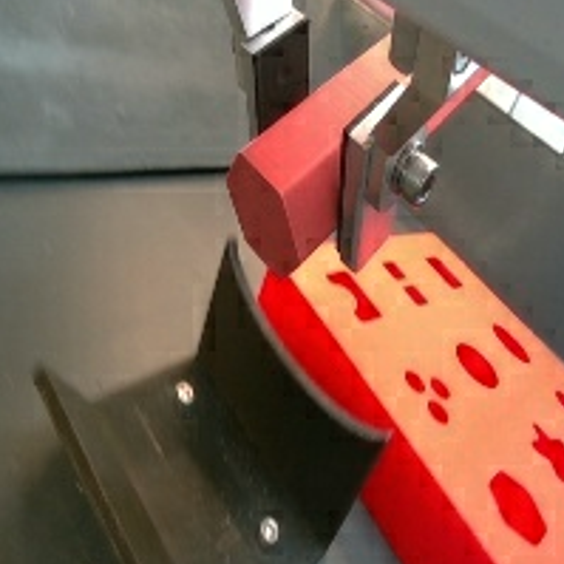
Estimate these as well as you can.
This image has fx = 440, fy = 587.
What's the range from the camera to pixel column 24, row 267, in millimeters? Around 284 millimeters
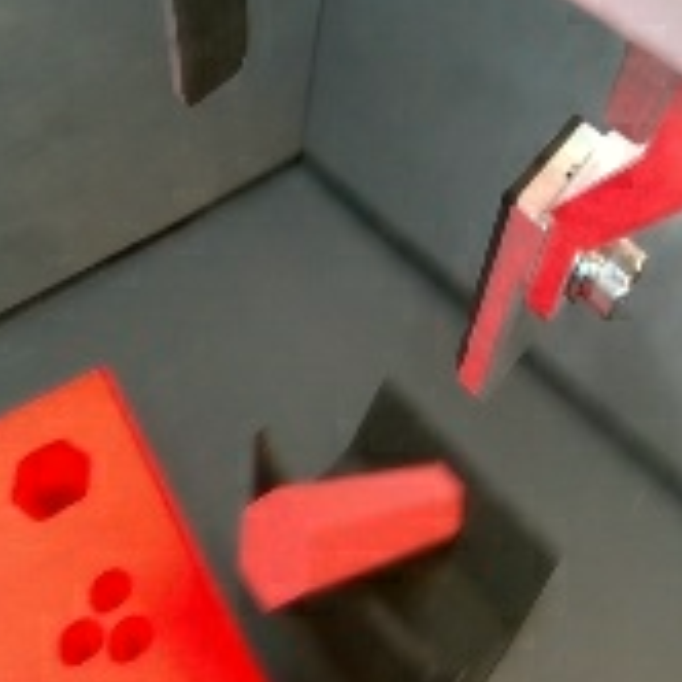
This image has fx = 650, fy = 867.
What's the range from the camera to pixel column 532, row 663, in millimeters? Around 339 millimeters
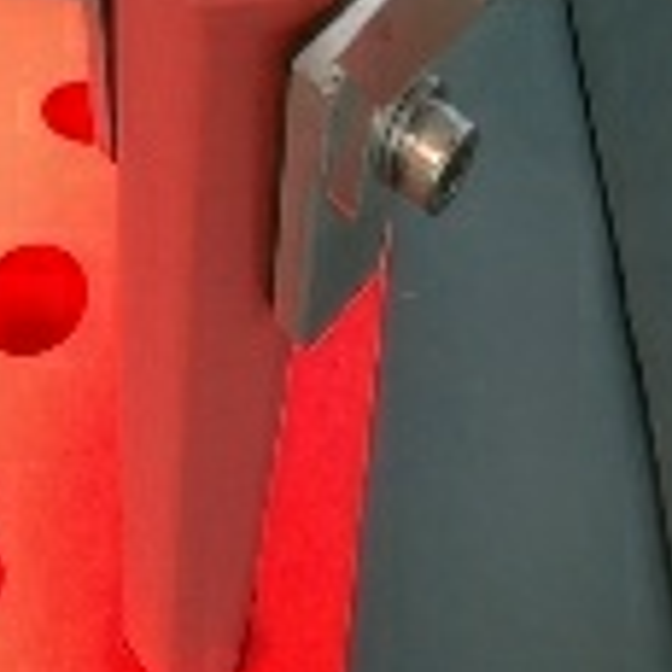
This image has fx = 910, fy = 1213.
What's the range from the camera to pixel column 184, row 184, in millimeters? Around 131 millimeters
